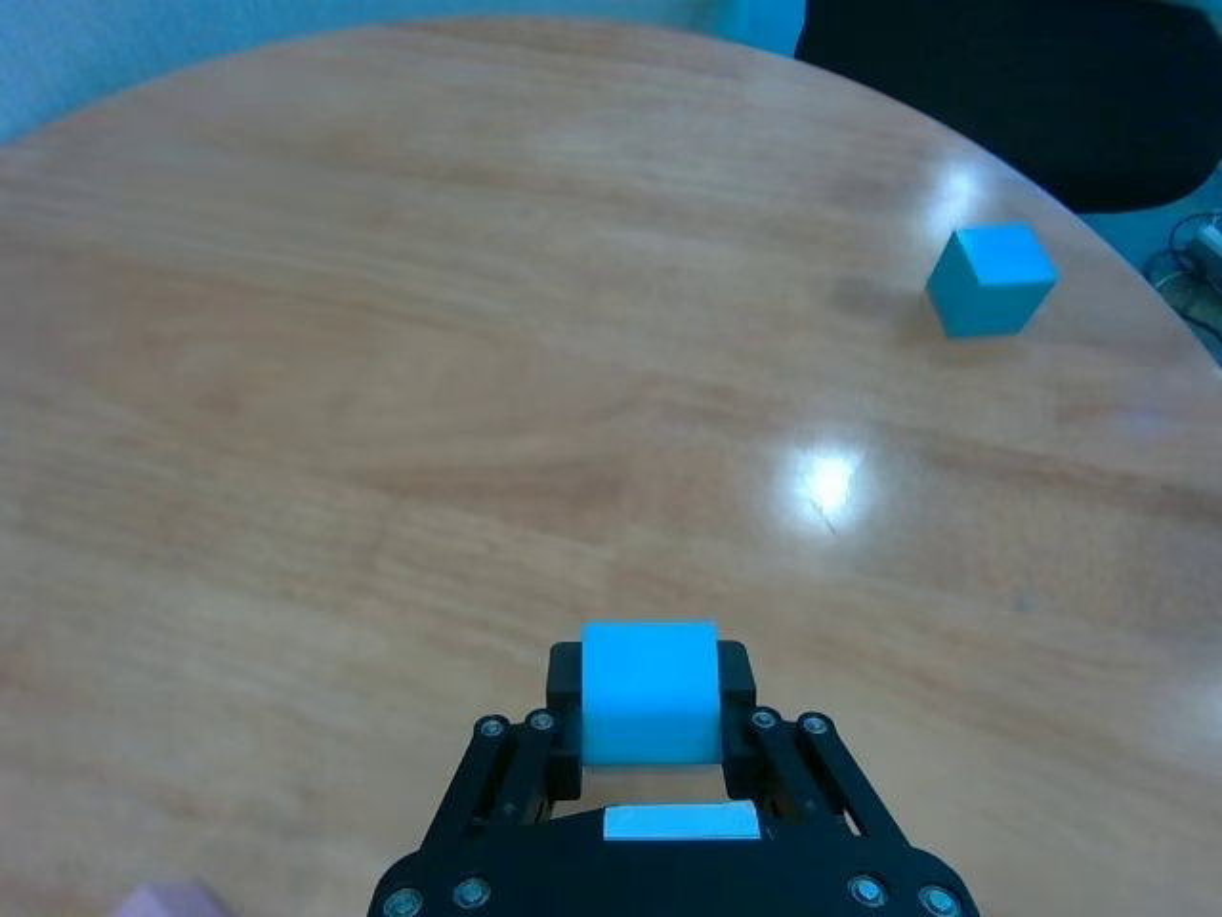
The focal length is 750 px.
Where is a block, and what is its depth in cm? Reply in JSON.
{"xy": [995, 276], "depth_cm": 27.5}
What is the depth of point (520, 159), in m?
0.353
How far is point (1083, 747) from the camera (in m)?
0.220
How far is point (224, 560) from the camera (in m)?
0.248
